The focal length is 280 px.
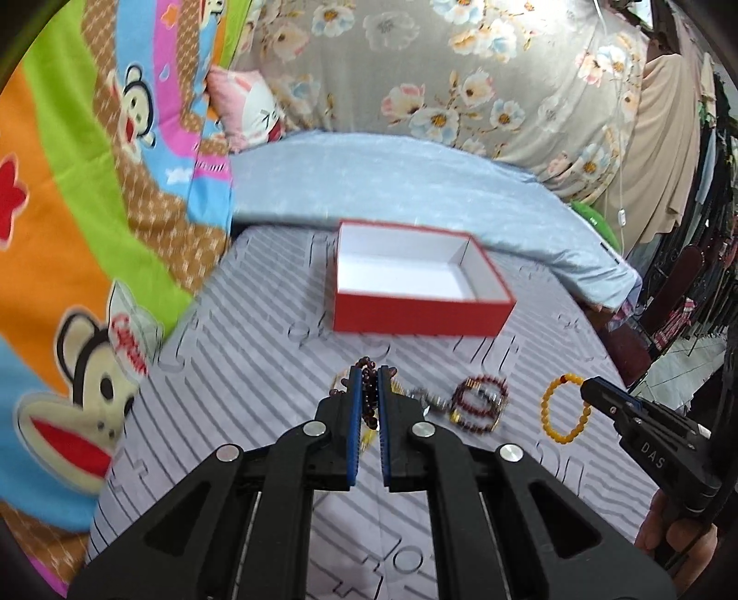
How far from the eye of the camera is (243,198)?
0.525 metres

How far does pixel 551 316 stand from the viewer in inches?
16.80

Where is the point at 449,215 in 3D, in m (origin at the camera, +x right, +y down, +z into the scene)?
(0.179, -0.189, 0.599)

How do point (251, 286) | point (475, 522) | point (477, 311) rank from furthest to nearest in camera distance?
point (251, 286) → point (477, 311) → point (475, 522)

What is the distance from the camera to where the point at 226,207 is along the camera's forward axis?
1.579ft

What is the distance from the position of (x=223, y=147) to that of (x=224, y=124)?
22.3 centimetres

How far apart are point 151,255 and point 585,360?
693mm

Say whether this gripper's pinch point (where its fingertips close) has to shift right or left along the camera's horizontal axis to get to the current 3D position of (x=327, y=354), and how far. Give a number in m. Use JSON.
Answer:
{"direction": "left", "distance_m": 0.048}

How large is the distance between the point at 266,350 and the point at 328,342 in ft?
0.243

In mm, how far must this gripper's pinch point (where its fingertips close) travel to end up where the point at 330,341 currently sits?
209

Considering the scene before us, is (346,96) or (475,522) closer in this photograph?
(475,522)

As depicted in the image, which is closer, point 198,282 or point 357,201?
point 198,282

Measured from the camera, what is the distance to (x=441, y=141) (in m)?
1.141

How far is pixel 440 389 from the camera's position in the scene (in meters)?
0.303

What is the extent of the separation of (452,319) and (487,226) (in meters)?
0.354

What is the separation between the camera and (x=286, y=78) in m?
0.884

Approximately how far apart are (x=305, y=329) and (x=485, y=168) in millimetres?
1140

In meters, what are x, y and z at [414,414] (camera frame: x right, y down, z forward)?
(0.014, 0.036, 0.083)

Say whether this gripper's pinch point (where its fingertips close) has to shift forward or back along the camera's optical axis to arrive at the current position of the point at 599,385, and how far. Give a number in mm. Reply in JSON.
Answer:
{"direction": "forward", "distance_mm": 22}

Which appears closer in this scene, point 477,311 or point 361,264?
point 477,311

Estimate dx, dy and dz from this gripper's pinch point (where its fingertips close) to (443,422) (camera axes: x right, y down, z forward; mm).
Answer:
(79, 94, 141)

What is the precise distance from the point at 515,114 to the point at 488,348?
120.4cm

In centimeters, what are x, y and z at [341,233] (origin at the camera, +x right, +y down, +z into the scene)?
(-4.5, -10.8, 45.0)

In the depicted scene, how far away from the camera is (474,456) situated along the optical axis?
64 mm

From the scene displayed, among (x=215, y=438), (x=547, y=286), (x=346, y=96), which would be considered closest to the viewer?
(x=215, y=438)

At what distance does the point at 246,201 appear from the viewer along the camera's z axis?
51.7 cm

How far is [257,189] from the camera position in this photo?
0.567 metres
